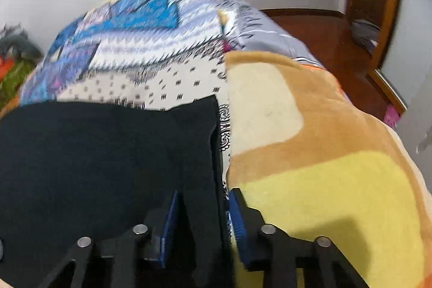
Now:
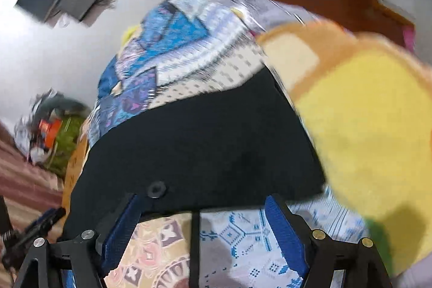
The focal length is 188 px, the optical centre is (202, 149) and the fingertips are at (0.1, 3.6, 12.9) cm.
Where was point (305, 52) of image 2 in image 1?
[284, 104]
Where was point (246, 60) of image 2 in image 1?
[197, 76]
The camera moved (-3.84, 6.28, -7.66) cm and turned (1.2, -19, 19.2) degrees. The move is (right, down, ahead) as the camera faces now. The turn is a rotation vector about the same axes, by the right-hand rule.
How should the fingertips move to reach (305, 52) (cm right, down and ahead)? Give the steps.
In image 1: (284, 104)
Lens distortion: too large to triangulate
Depth ≈ 20.1 cm
Right of the camera ≈ 13.9 cm
Down from the camera ≈ -13.0 cm
From the fingertips = (right, down, depth) − fingertips = (13.9, -13.0, 20.1) − (0.1, 3.6, 12.9) = (13.8, -16.6, 7.2) cm
Is that point where the fingertips would close? no
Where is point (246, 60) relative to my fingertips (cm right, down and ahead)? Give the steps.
In image 1: (197, 76)
Lens distortion: too large to triangulate
Depth ≈ 27.3 cm
Right of the camera ≈ 7.2 cm
Down from the camera ≈ -14.4 cm
From the fingertips = (right, down, depth) − fingertips = (7.2, -14.4, 27.3) − (0.1, 3.6, 12.9) = (7.1, -18.0, 14.4) cm
Is that point where the fingertips would close? no
